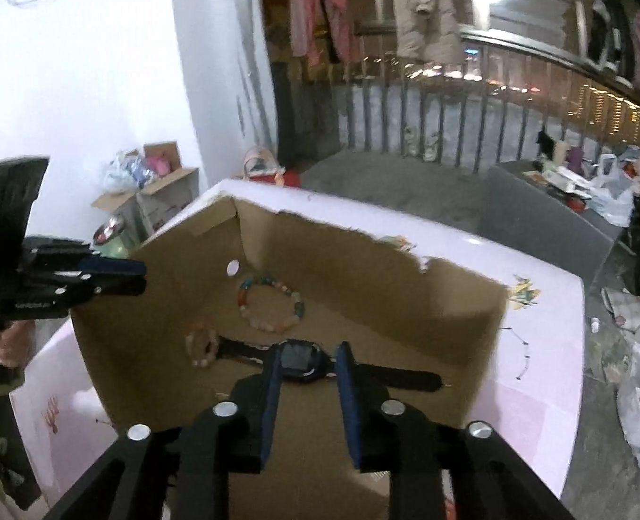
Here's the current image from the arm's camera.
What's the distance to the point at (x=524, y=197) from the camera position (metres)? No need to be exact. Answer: 0.80 metres
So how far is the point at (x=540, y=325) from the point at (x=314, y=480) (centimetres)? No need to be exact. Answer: 29 centimetres
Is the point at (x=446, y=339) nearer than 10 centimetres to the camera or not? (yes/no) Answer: no
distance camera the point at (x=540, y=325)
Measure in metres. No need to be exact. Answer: 0.26 metres
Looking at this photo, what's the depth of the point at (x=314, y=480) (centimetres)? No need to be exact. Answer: 17 centimetres
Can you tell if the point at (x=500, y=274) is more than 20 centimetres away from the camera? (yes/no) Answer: yes
